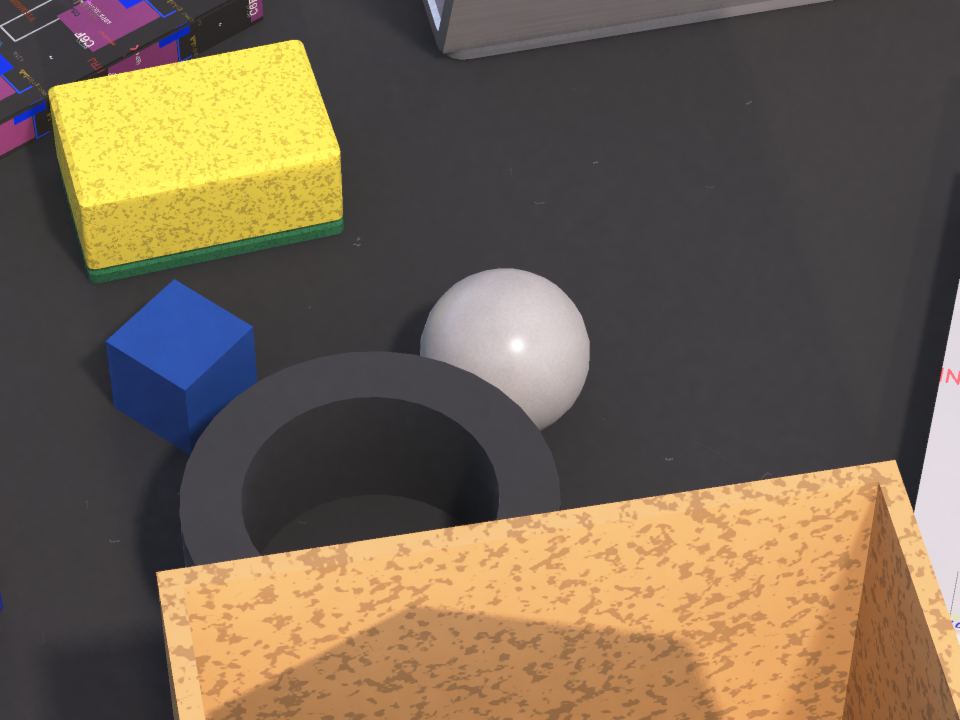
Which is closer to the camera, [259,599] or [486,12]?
[259,599]

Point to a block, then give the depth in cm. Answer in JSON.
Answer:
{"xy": [180, 364], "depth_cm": 102.5}

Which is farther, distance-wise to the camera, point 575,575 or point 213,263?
point 213,263

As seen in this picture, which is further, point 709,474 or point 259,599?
point 709,474

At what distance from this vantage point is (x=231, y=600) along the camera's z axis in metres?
0.870

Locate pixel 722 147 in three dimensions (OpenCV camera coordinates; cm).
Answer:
(8.3, -7.3, 113.0)

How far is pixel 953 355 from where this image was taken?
3.407ft

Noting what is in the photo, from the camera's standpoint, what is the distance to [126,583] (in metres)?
1.011

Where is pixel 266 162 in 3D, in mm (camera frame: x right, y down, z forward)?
(-69, -64, 1070)

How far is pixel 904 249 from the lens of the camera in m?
1.100

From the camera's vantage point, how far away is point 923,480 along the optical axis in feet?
3.302

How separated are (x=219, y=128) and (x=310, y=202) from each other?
0.039 meters

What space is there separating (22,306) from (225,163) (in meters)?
0.083

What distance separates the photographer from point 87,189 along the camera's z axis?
1.062 meters

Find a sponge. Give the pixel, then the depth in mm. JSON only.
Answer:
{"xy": [197, 160], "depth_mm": 1070}

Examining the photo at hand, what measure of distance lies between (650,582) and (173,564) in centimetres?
18.2

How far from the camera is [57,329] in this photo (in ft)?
3.532

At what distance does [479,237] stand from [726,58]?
0.121 meters

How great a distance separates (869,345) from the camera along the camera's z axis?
1.073m
